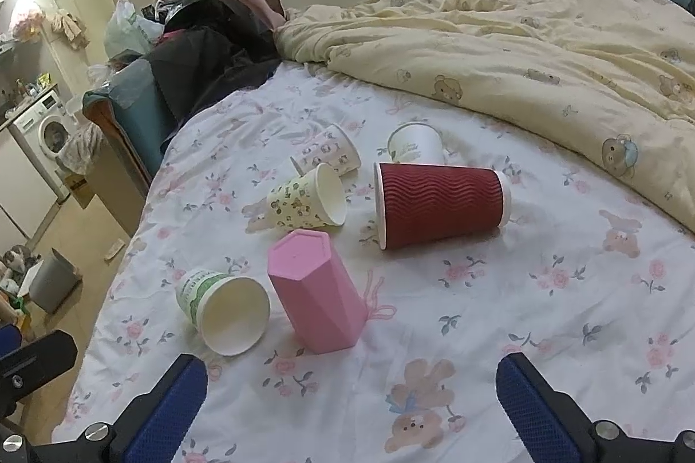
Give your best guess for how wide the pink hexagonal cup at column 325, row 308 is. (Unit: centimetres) 5 centimetres
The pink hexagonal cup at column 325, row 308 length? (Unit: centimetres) 10 centimetres
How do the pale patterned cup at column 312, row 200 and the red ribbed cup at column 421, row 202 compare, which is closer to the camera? the red ribbed cup
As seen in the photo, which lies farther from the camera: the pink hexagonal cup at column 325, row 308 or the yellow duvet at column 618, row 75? the yellow duvet
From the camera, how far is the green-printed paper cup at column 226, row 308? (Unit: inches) 11 inches
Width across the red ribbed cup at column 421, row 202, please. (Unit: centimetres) 7 centimetres
